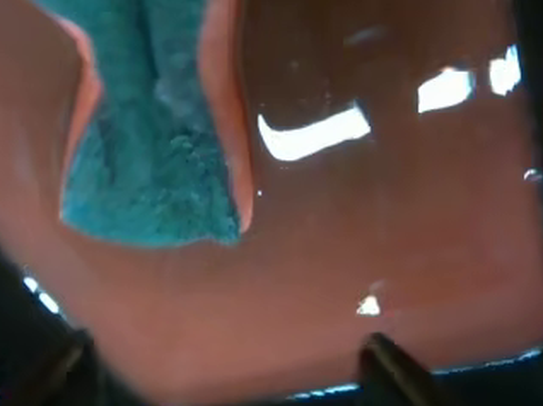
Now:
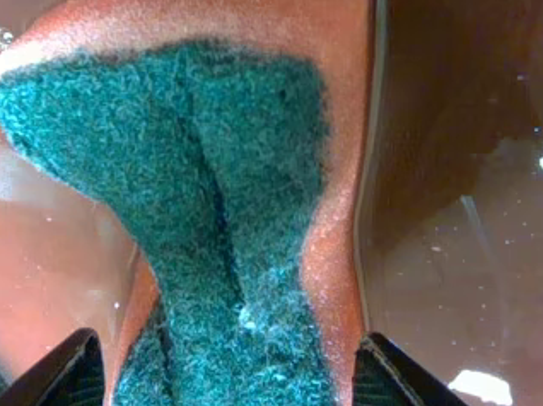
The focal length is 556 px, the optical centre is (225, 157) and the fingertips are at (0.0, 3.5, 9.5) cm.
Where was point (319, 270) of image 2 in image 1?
[211, 67]
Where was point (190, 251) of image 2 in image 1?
[121, 28]
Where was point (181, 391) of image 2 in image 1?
[118, 153]
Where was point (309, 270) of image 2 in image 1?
[204, 65]
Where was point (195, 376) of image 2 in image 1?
[129, 134]
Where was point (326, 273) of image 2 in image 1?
[216, 71]
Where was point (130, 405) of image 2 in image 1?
[79, 185]
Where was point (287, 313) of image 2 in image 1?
[191, 96]
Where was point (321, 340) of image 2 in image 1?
[215, 122]
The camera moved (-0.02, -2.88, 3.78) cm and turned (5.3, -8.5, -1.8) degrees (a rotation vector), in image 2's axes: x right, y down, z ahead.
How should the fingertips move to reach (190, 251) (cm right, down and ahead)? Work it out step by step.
Same point in image 1: (121, 28)
Lens distortion: small
Corrected for the turn = (121, 28) rotated by (-5.3, 8.5, 1.8) degrees = (209, 81)
Disparity in y = 81 − 251 = -170 px
Pixels from centre = 81 − 157 = -76 px
Depth = (focal length × move down − pixels from centre × move ahead) ÷ disparity = (556 × (-2.88) − (-76) × 3.78) ÷ (-170) = (-1601.28 − (-287.28)) ÷ (-170) = -1314 ÷ (-170) = 7.7 cm
Right of the camera = (x − centre x) × depth ÷ focal length = (190 − 225) × 7.7 ÷ 556 = -0.5 cm
Down from the camera = (y − centre y) × depth ÷ focal length = (251 − 157) × 7.7 ÷ 556 = 1.3 cm
From the fingertips = (right, down, depth) − fingertips = (-0.5, 1.3, 7.7) − (0.0, 3.5, 9.5) = (-0.5, -2.2, -1.8) cm
Between the fingers? no
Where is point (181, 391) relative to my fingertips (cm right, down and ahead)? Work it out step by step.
Same point in image 1: (118, 153)
Lens distortion: small
Corrected for the turn = (118, 153) rotated by (-5.3, 8.5, 1.8) degrees = (201, 202)
Disparity in y = 202 − 391 = -189 px
Pixels from centre = 202 − 157 = 45 px
Depth = (focal length × move down − pixels from centre × move ahead) ÷ disparity = (556 × (-2.88) − 45 × 3.78) ÷ (-189) = (-1601.28 − 170.1) ÷ (-189) = -1771.38 ÷ (-189) = 9.4 cm
Right of the camera = (x − centre x) × depth ÷ focal length = (181 − 225) × 9.4 ÷ 556 = -0.7 cm
Down from the camera = (y − centre y) × depth ÷ focal length = (391 − 157) × 9.4 ÷ 556 = 4.0 cm
From the fingertips = (right, down, depth) − fingertips = (-0.7, 4.0, 9.4) − (0.0, 3.5, 9.5) = (-0.7, 0.5, -0.1) cm
Between the fingers? yes
